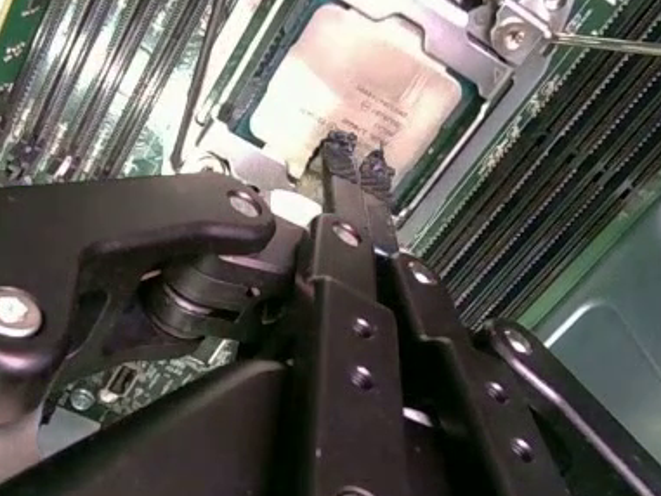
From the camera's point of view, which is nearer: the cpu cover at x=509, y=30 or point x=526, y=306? The cpu cover at x=509, y=30
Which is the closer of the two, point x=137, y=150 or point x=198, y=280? Point x=198, y=280
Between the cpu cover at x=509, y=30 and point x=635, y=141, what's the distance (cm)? 5.1cm
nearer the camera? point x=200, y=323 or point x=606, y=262 Point x=200, y=323
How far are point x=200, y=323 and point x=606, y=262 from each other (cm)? 14.2cm
